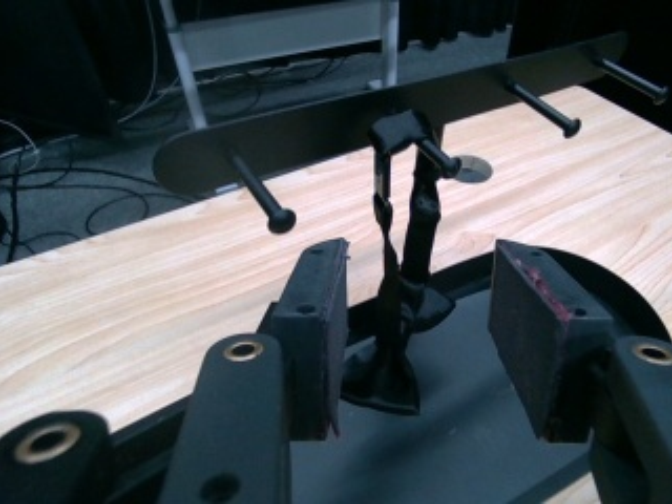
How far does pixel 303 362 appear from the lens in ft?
0.249

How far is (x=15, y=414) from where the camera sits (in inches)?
11.97

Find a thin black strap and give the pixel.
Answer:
(387,225)

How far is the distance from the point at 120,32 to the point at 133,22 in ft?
0.190

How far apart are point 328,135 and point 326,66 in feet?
6.702

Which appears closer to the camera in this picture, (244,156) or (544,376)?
(544,376)

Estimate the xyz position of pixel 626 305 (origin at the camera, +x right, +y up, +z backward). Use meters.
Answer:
(0.212, -0.039, -0.314)

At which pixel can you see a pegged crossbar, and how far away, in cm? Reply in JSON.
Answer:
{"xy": [391, 106], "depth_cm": 18.0}

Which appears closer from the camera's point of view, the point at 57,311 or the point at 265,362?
the point at 265,362

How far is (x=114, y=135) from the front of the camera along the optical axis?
1453mm

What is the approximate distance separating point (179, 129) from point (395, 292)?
169.1 cm

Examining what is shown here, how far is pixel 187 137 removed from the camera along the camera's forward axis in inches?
5.87

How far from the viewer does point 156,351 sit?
13.01 inches

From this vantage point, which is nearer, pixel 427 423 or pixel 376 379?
pixel 376 379

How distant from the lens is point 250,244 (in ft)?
1.308

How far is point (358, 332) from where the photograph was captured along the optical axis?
1.053 feet

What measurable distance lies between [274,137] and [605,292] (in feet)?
0.942

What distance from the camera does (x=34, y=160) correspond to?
162.4 cm

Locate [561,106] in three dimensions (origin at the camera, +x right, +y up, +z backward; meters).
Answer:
(0.280, 0.182, -0.542)
